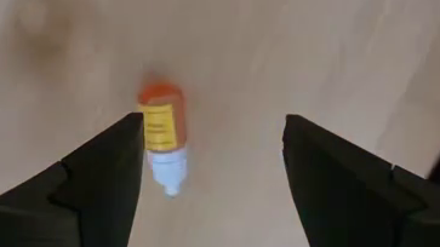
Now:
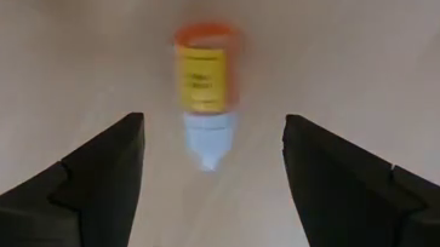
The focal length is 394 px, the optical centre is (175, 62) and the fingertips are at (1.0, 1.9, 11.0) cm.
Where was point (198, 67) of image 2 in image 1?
[154, 118]
